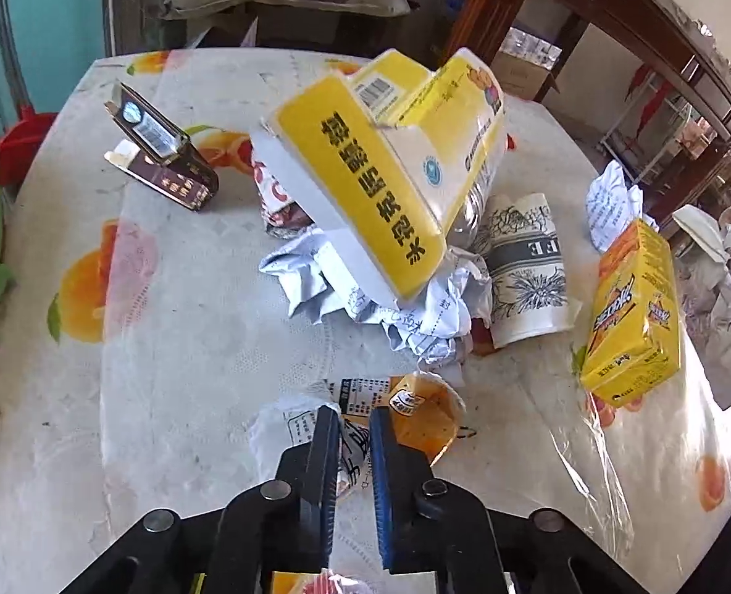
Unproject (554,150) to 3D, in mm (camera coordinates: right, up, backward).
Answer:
(209, 163, -361)

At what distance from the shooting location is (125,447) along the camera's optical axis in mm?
119

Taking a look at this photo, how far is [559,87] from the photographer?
140.2 cm

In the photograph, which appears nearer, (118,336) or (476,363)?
(118,336)

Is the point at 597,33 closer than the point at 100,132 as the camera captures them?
No

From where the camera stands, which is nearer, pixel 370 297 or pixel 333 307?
pixel 370 297

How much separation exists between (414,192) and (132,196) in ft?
0.534

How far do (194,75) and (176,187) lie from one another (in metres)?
0.150

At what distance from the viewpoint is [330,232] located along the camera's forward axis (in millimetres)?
109

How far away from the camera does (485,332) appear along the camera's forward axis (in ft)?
0.651

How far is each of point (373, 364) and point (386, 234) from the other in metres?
0.078

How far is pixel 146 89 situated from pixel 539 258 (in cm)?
30.5

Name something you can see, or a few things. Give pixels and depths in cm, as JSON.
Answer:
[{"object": "brown box", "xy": [161, 156], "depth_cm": 14.9}, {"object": "paper cup", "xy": [528, 273], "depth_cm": 17.9}, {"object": "fruit-print cloth", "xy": [173, 341], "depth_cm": 14.9}, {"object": "big yellow box", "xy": [389, 181], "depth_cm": 10.8}, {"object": "small yellow carton", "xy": [633, 310], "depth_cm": 17.4}]

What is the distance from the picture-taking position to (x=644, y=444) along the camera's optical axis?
0.194 metres

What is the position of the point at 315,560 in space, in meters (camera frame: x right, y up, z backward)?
(-0.009, -0.051, -0.061)

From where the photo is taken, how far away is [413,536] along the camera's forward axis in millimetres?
65

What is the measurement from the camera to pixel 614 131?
1613 millimetres

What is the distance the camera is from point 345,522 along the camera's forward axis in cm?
13.1
